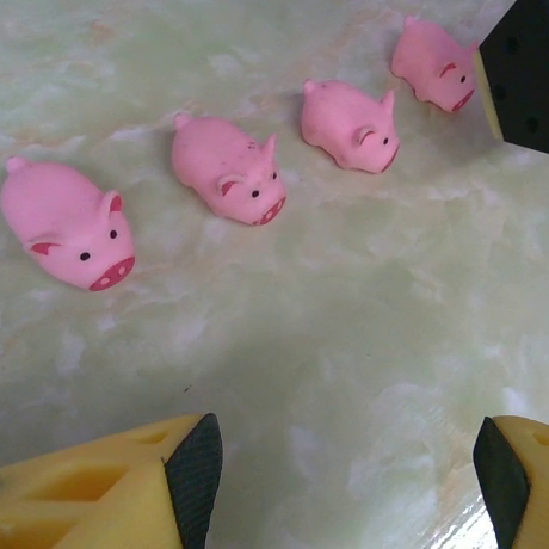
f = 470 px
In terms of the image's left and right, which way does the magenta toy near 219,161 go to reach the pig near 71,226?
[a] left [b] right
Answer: a
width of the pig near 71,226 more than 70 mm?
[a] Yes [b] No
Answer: b
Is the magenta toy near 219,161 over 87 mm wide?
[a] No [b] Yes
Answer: a
